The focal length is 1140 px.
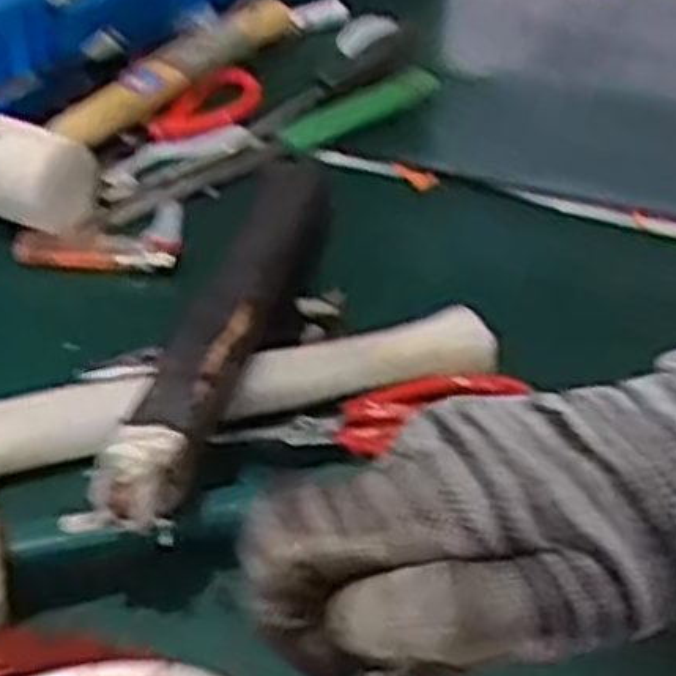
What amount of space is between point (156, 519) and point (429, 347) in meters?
0.179

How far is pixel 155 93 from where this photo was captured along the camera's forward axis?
71.4 centimetres

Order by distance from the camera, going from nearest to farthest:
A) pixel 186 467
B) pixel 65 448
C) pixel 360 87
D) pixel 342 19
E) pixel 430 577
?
pixel 430 577, pixel 186 467, pixel 65 448, pixel 360 87, pixel 342 19

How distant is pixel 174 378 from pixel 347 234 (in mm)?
229

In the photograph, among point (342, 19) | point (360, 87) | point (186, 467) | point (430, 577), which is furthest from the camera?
point (342, 19)

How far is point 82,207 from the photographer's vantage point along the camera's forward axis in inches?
24.33

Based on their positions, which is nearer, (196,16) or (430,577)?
(430,577)

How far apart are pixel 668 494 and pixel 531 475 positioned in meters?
0.031

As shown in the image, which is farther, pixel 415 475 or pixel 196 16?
pixel 196 16

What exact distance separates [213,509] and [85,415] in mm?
87

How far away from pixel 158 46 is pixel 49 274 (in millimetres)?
270

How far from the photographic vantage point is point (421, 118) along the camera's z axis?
0.765 meters

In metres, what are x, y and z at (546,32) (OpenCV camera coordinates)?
(0.155, -0.227, 0.870)

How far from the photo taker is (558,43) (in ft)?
2.841

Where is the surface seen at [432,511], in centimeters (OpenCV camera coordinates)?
(2.1, 3.8, 25.0)

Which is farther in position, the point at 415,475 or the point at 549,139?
the point at 549,139

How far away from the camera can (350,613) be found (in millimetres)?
249

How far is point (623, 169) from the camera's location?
0.834 m

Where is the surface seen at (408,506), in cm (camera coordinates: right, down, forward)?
(1.6, 3.7, 25.1)

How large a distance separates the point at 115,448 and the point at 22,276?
229 mm

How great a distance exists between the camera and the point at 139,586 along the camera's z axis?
17.16 inches

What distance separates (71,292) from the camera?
606mm

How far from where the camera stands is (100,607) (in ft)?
1.431
